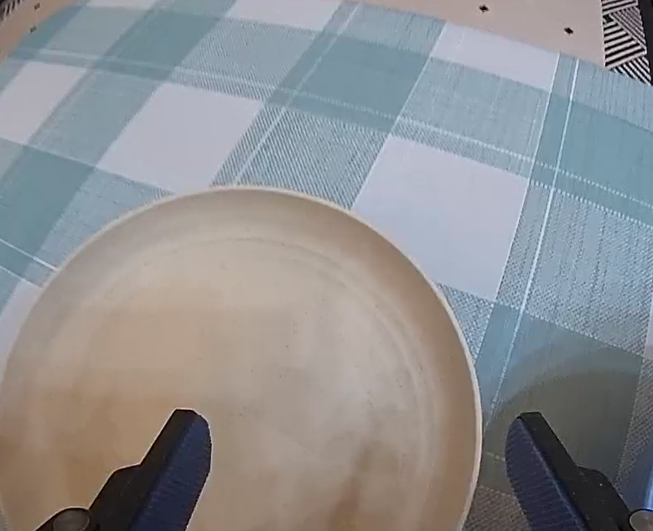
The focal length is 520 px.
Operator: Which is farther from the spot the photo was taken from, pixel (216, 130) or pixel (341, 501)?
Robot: pixel (216, 130)
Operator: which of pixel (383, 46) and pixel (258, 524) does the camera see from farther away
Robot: pixel (383, 46)
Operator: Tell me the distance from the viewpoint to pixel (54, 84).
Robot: roughly 35.3 centimetres
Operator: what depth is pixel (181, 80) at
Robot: roughly 33.2 centimetres
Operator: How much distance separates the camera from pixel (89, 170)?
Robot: roughly 30.0 centimetres
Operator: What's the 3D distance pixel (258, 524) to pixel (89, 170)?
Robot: roughly 23.3 centimetres
